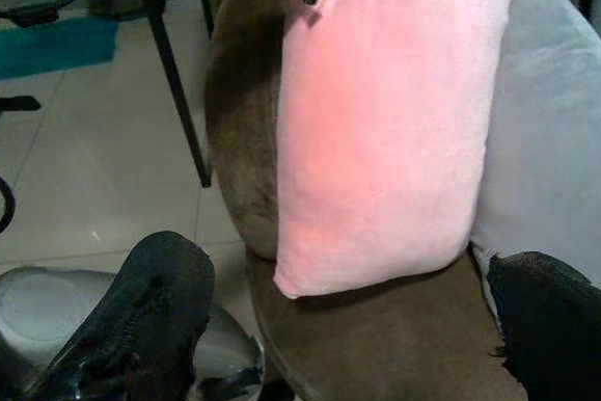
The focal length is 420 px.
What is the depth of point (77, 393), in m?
0.059
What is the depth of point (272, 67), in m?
0.453
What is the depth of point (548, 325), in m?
0.082
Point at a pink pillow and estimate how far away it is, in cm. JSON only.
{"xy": [389, 62], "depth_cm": 36.0}
